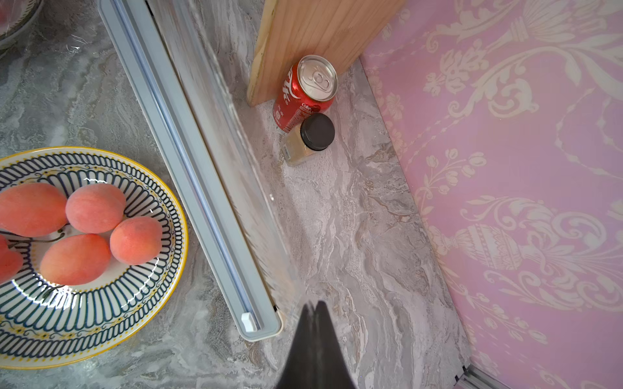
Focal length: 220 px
What's the 3D distance pixel <198, 249> to pixel <407, 262> (inches)? Digits only.
15.0
Between pixel <407, 262> and pixel <535, 155>, which is at greater depth?
pixel <407, 262>
Which lies at a shorter distance from the camera: pixel <265, 351> or pixel <322, 62>?
pixel <322, 62>
Between pixel <391, 195> and pixel <198, 249>, which is at greater depth?
pixel <391, 195>
What is the distance between the camera and pixel <394, 214> (inches)? Digits only.
17.3
how far apart pixel <391, 195> and pixel <265, 351>
Answer in inches. Digits only.
13.1
